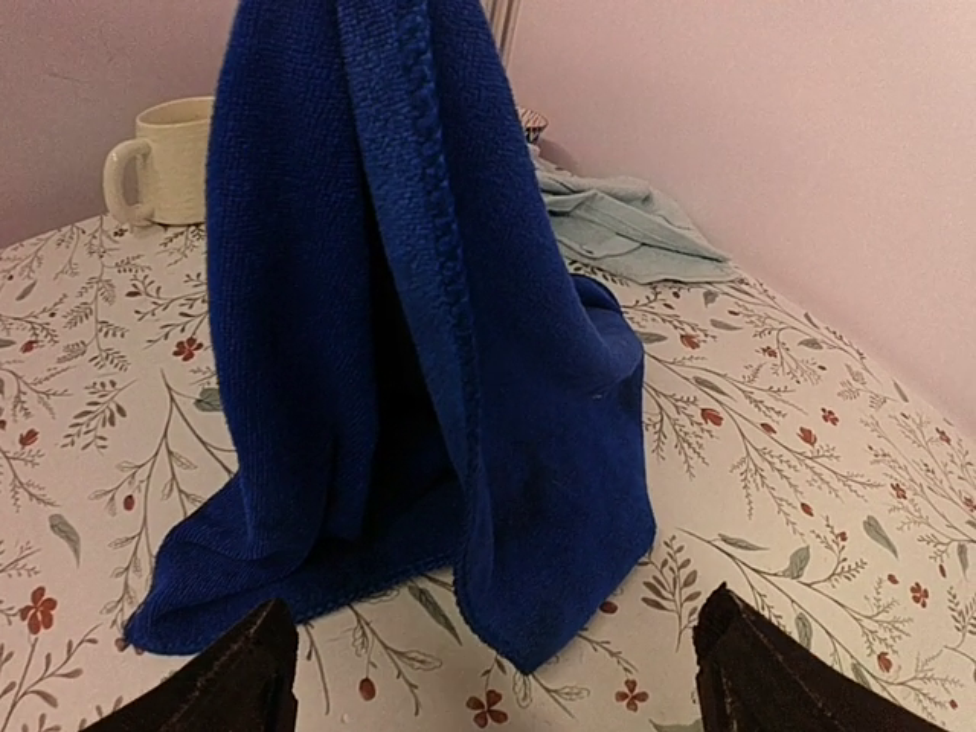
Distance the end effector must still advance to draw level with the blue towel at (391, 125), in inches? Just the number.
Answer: 1.3
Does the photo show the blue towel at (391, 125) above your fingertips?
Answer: yes
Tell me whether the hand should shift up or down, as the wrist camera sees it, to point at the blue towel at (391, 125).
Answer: up
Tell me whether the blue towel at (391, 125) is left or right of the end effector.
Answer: left
